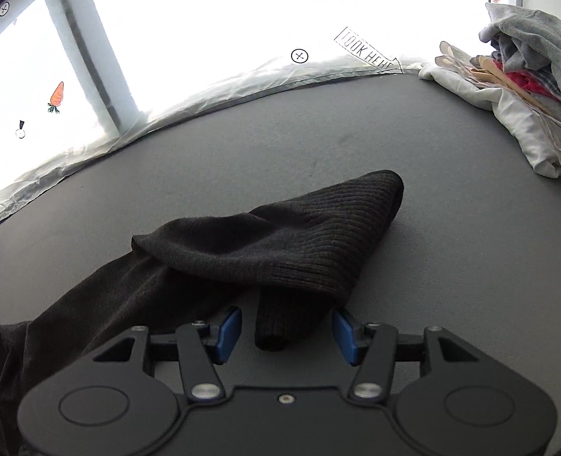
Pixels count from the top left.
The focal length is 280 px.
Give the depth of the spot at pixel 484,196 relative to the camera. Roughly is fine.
Its depth is about 204 millimeters.
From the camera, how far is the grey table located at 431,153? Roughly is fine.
It's roughly 254 millimeters from the lens.
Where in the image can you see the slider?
This photo doesn't show any slider.
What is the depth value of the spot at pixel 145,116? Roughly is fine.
About 409 millimeters from the camera.
